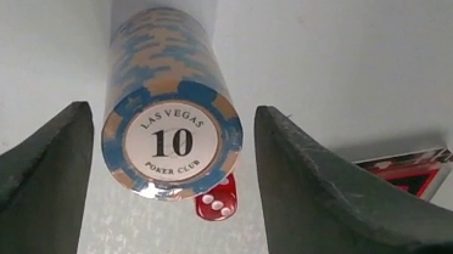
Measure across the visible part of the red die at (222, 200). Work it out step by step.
Physical size ≈ 1.8 cm
Edges: (200, 216), (235, 192)
Size in pixels = √((235 - 200)² + (216 - 192)²) = 42 px
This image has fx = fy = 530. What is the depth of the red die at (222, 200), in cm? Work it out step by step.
Distance from the camera = focal length · physical size / size in pixels = 530 · 1.8 / 42 = 22.7 cm
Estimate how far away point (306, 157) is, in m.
0.102
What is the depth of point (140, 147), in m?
0.146
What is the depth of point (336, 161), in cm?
10.1
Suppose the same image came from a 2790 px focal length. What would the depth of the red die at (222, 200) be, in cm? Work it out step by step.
Distance from the camera = focal length · physical size / size in pixels = 2790 · 1.8 / 42 = 119.6 cm
